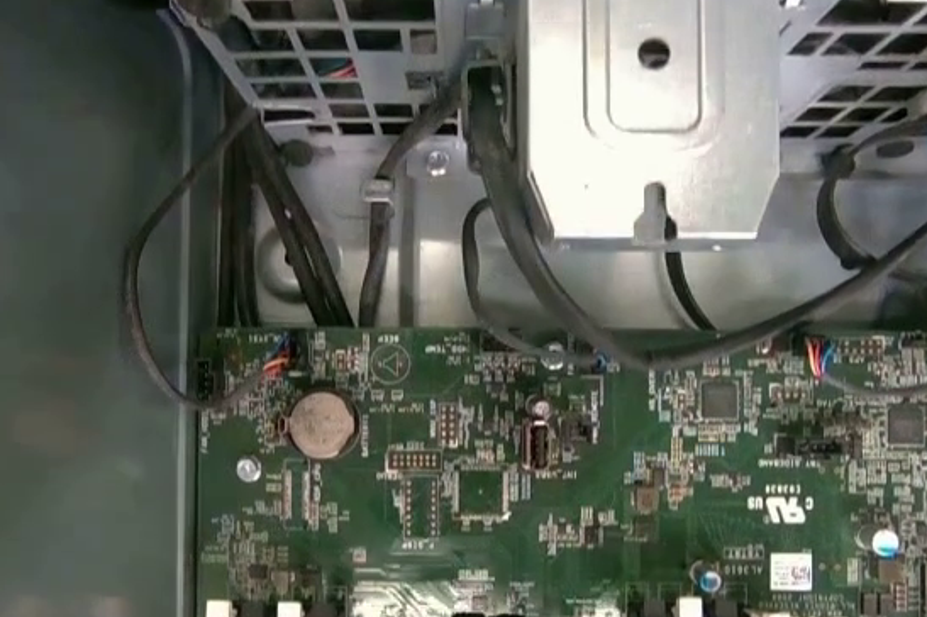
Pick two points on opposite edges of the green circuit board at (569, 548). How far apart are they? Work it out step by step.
True span: about 22.5 cm
Opposite edges: (198, 531), (922, 565)
Span in the image = sqrt((922 - 198)^2 + (565 - 531)^2) = 725 px
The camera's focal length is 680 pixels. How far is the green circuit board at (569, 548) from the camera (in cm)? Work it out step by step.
Depth = focal length * true span / span in the image = 680 * 22.5 / 725 = 21.1 cm
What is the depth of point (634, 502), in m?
0.21
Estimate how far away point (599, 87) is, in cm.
12.8
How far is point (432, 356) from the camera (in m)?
0.21
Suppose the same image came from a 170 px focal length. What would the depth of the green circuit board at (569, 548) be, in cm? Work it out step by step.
Depth = focal length * true span / span in the image = 170 * 22.5 / 725 = 5.3 cm
